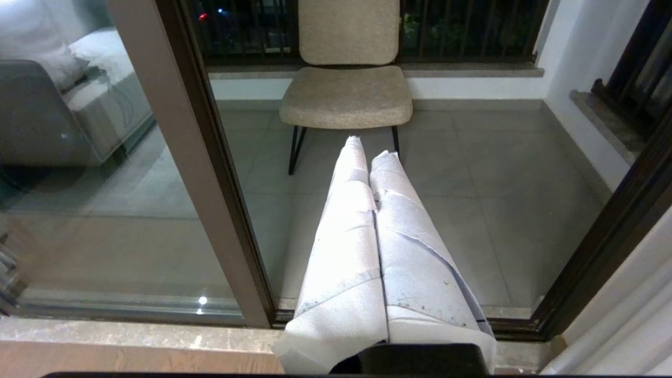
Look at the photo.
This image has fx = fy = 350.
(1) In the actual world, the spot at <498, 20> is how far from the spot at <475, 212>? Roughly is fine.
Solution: Straight line: 1.1 meters.
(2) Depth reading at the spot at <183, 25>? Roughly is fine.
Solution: The spot at <183, 25> sits about 0.6 meters away.
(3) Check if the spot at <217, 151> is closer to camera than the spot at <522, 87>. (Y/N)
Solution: Y
